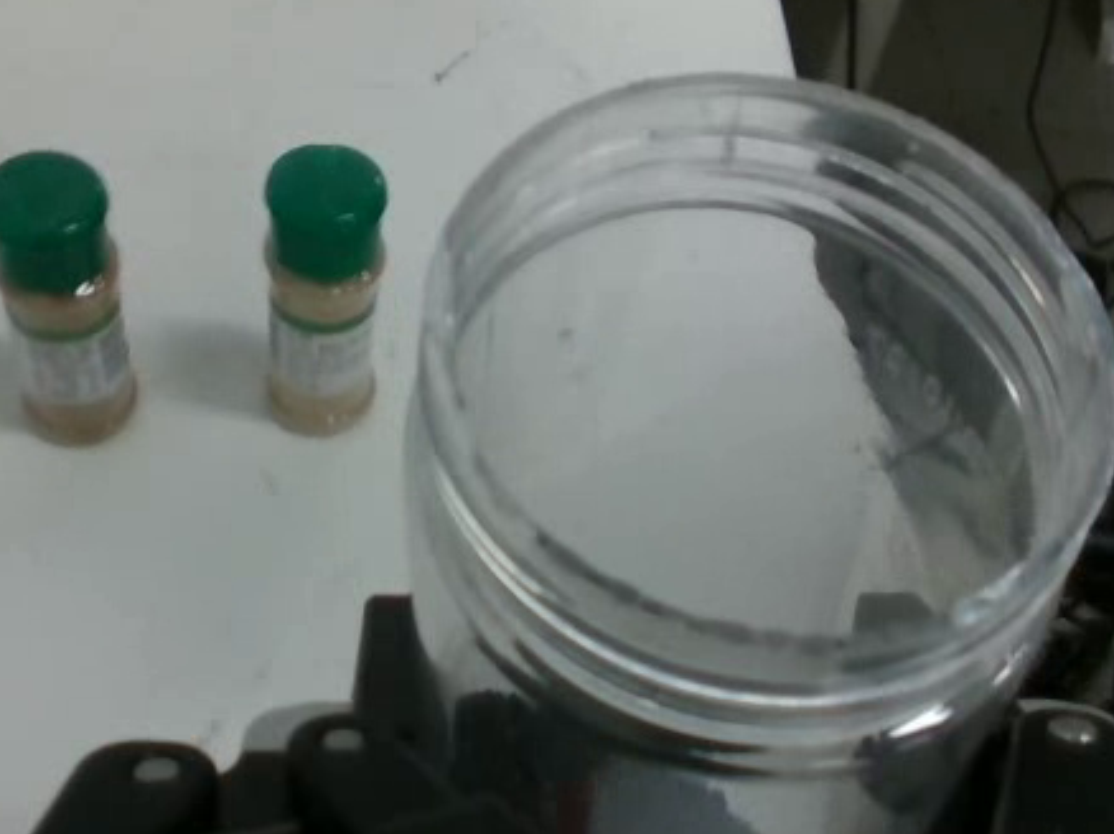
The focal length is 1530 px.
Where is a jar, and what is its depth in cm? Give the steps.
Location: (41, 209)
Endpoints: (6, 307), (118, 287)
Size in the image = sqrt((118 - 6)**2 + (307 - 287)**2) = 114 px
Physical size ~ 3.3 cm
Distance from the camera = focal length * physical size / size in the image = 1530 * 3.3 / 114 = 44.3 cm
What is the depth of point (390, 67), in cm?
61.9
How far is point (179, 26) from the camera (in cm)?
62.3
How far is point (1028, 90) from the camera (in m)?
1.411
